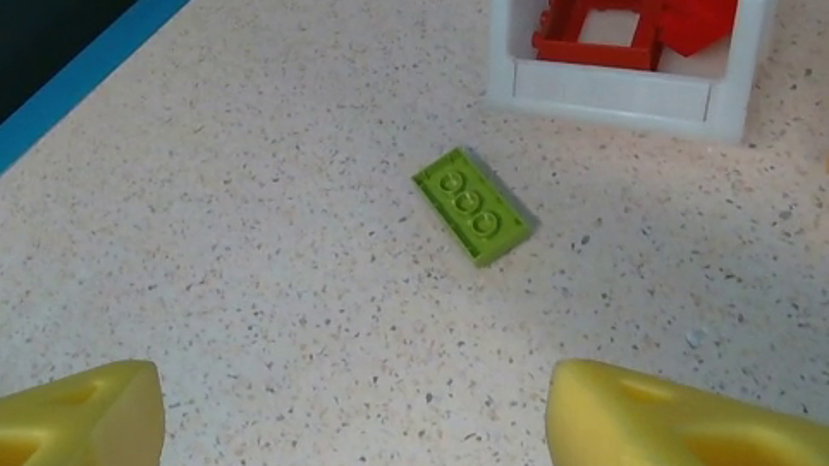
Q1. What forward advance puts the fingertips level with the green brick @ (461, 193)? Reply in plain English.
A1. Along the gripper's pointing direction, the green brick @ (461, 193) lies ahead of the fingertips by 0.235m.

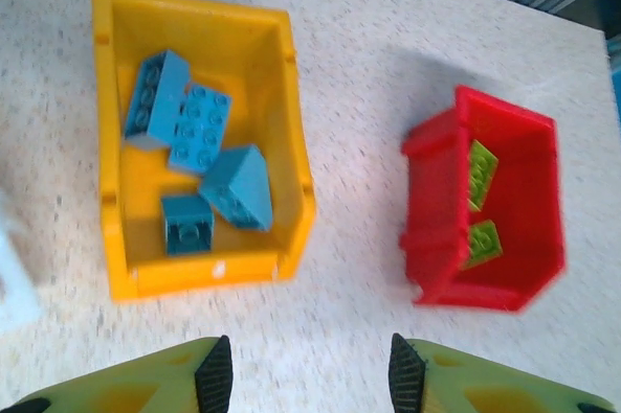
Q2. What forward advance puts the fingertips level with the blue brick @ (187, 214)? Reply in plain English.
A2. Along the gripper's pointing direction, the blue brick @ (187, 214) lies ahead of the fingertips by 0.168m.

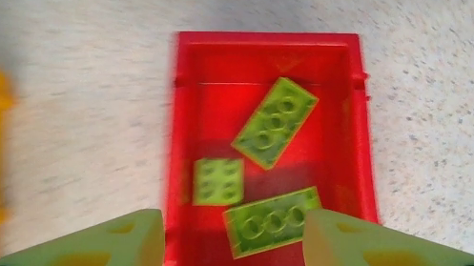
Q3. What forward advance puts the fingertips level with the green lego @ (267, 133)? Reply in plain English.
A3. Along the gripper's pointing direction, the green lego @ (267, 133) lies ahead of the fingertips by 0.164m.

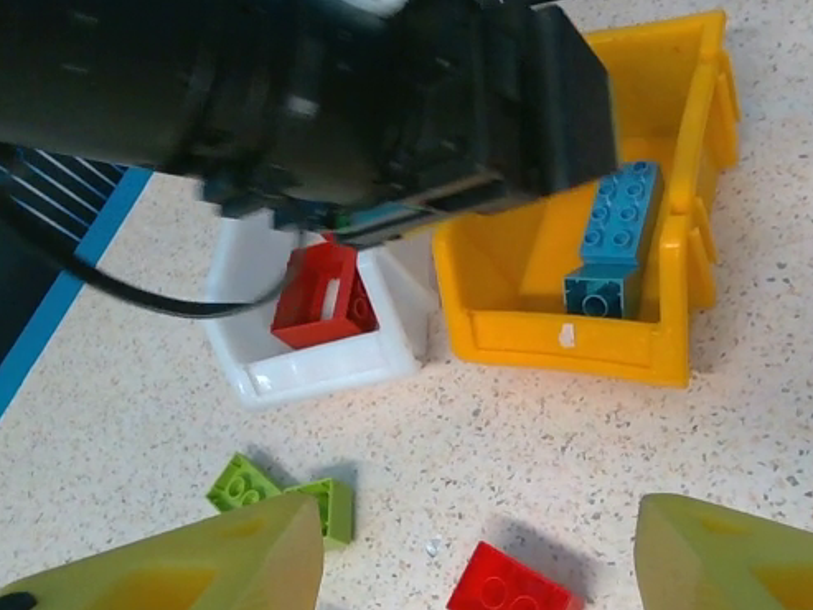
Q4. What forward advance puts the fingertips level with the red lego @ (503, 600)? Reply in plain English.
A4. Along the gripper's pointing direction, the red lego @ (503, 600) lies ahead of the fingertips by 0.114m.

